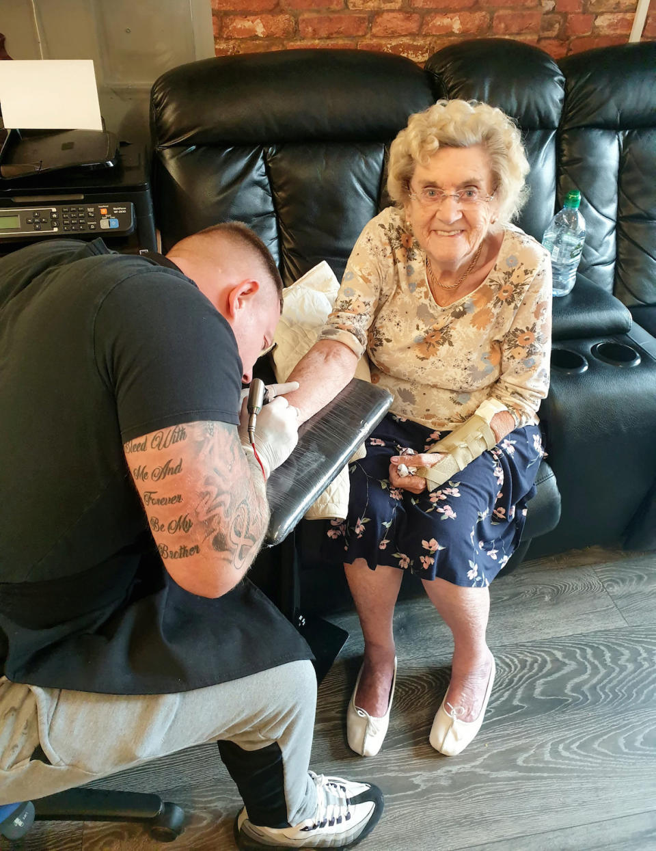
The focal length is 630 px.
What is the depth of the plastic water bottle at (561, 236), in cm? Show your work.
Endpoints: (574, 189), (553, 296)
Real size ≈ 33.3 cm
Size in the image = √((574 - 553)² + (296 - 189)²) = 109 px
Depth = focal length · real size / size in the image = 630 · 33.3 / 109 = 192.5 cm
